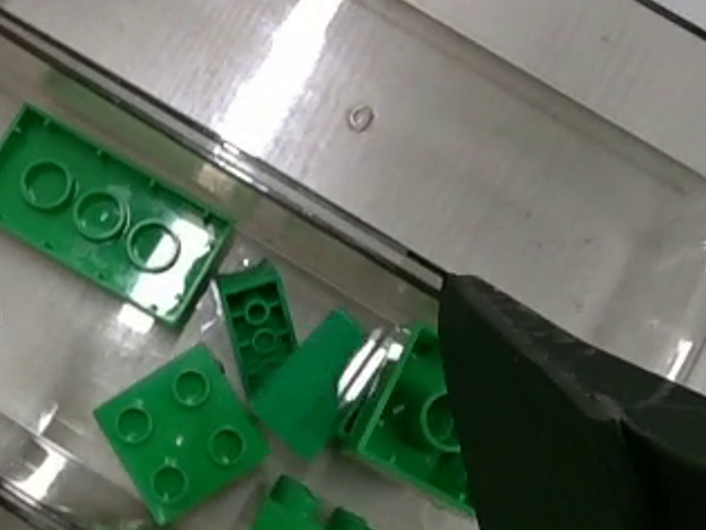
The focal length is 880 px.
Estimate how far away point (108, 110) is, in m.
0.188
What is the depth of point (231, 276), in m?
0.228
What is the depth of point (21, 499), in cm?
16.7
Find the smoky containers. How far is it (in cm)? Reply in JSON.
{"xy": [528, 164], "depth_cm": 24.4}
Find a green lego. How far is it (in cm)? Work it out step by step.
Position in the image: (195, 421)
Opposite edges: (147, 376), (217, 491)
Span in the image = √((217 − 147)² + (491 − 376)²) = 135 px
Actual span ≈ 3.2 cm
Distance from the camera = focal length × actual span / span in the image = 880 × 3.2 / 135 = 20.9 cm
